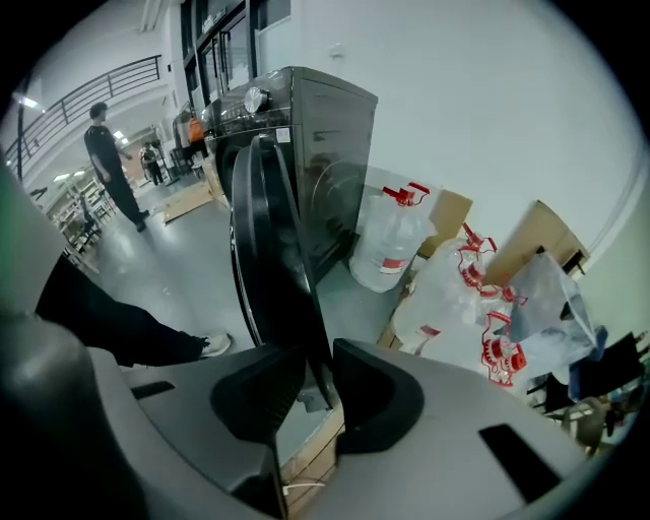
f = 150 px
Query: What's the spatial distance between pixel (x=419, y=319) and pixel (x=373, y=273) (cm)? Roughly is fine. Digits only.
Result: 30
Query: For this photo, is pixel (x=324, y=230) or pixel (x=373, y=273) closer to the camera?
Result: pixel (x=324, y=230)
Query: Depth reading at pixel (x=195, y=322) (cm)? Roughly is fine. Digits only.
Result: 65
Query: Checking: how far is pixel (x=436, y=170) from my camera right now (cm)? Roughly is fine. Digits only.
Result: 67
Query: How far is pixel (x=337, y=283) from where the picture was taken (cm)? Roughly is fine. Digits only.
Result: 83
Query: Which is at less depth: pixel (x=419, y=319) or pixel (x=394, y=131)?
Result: pixel (x=419, y=319)
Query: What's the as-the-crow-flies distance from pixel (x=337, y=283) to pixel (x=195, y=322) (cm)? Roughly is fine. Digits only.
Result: 81
